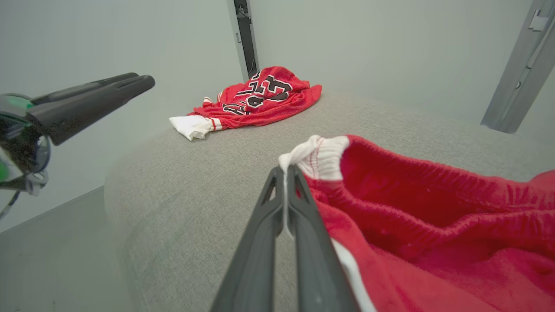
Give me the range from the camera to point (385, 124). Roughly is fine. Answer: 33 centimetres
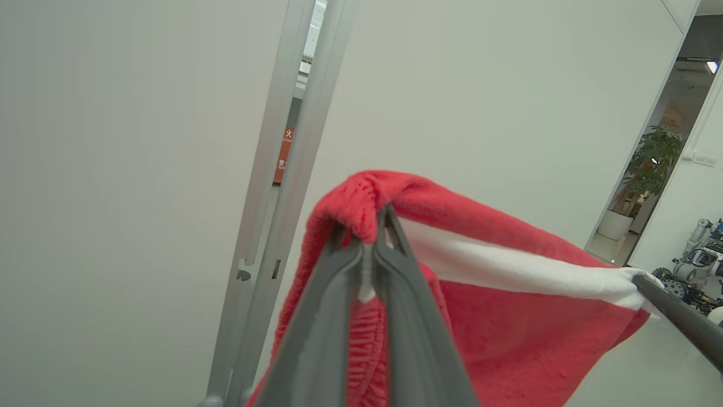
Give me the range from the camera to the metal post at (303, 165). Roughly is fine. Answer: 44 centimetres
